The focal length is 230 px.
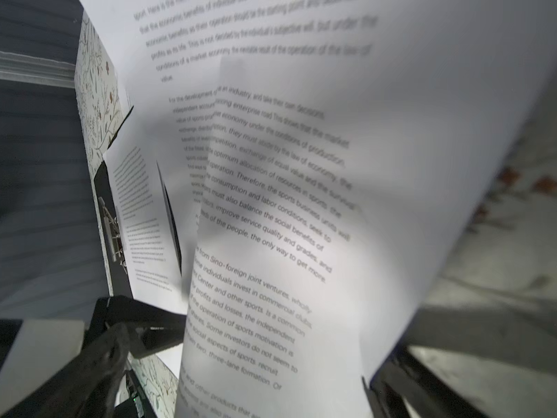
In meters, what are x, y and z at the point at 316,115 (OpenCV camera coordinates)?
(0.014, -0.035, 0.095)

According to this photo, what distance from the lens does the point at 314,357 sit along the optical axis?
0.120m

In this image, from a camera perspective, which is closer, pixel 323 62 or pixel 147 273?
pixel 323 62

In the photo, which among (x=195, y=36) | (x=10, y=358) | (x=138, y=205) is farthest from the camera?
(x=138, y=205)

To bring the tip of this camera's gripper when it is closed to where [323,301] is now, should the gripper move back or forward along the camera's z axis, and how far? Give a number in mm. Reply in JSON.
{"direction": "forward", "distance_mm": 18}

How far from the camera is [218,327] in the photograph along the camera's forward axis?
14.8cm

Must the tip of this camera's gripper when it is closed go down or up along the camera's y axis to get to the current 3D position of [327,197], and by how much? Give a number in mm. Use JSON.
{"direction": "up", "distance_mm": 53}

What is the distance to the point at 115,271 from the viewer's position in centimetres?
49.4

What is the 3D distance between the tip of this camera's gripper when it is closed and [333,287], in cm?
4.3

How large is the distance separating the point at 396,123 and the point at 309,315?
0.086 meters

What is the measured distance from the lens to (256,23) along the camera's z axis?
101mm

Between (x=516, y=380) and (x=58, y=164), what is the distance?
871mm

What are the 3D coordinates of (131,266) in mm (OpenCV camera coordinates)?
(-237, 87, 351)

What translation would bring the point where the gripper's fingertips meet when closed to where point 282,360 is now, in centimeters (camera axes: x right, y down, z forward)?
(1.6, 2.8, 3.6)

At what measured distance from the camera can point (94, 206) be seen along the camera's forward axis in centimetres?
60.6

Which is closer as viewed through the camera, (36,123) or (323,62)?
(323,62)

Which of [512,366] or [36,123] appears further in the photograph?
[36,123]

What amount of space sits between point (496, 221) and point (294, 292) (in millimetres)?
79

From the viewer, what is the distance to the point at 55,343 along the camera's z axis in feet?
0.255

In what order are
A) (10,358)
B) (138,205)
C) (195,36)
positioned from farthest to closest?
(138,205)
(195,36)
(10,358)

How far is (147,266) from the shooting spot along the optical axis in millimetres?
298

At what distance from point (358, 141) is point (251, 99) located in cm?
5.5

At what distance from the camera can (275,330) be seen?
0.429ft

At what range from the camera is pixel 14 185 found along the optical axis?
1.695 feet

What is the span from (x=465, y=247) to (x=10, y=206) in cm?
85.9

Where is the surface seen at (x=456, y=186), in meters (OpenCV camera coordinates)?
(0.050, -0.006, 0.075)

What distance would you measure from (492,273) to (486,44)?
5.6 cm
